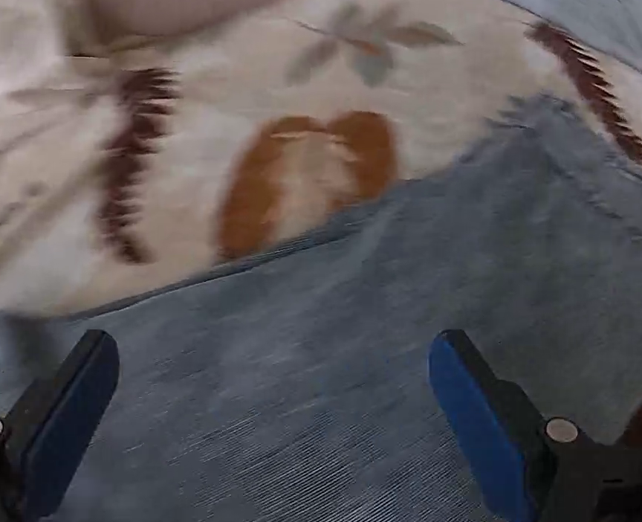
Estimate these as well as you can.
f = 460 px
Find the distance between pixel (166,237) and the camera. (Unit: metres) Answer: The camera is 0.252m from pixel (166,237).
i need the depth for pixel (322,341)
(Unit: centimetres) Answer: Estimated at 20.8cm.
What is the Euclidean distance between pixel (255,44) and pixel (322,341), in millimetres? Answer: Approximately 277mm.
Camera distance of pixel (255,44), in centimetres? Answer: 36.2cm or so.
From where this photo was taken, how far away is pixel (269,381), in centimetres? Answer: Estimated at 19.8cm.
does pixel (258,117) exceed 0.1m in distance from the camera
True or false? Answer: True.
